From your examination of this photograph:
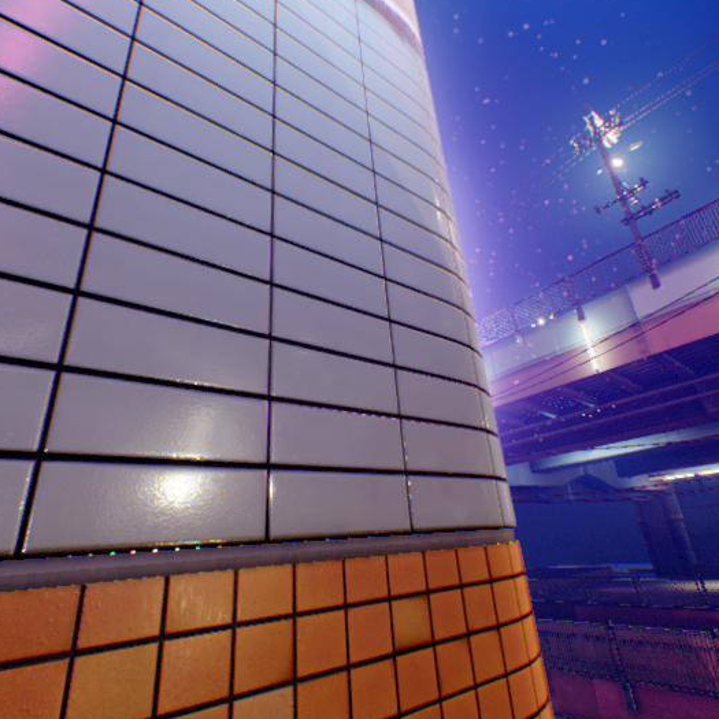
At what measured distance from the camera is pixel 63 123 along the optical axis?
1.70m

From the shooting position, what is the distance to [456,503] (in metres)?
2.27

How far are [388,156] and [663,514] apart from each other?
46000 millimetres

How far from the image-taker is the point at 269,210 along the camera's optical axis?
219 centimetres

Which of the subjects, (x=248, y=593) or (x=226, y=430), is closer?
(x=248, y=593)

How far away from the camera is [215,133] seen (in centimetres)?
215

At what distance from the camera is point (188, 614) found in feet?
4.54

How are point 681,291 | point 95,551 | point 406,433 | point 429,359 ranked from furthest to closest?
point 681,291, point 429,359, point 406,433, point 95,551

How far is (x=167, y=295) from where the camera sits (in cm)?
171

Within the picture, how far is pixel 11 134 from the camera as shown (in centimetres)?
156

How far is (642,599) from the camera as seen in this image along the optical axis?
19.9 meters

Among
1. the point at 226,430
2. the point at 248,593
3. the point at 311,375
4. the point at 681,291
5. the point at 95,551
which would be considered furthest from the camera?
the point at 681,291

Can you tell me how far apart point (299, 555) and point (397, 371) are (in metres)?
1.04

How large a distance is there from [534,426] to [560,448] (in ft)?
4.77

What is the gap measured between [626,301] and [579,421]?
6058mm

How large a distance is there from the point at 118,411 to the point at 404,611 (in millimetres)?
1383

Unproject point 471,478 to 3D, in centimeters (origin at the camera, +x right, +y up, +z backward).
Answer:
(62, -65, -240)

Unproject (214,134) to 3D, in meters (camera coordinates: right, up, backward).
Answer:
(-0.71, 1.11, -2.15)

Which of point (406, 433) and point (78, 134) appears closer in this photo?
point (78, 134)

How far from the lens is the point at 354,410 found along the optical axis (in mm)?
2072

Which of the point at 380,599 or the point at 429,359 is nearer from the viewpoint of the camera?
the point at 380,599

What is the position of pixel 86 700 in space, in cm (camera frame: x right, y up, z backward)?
(-72, -90, -118)

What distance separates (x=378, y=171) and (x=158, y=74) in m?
1.38
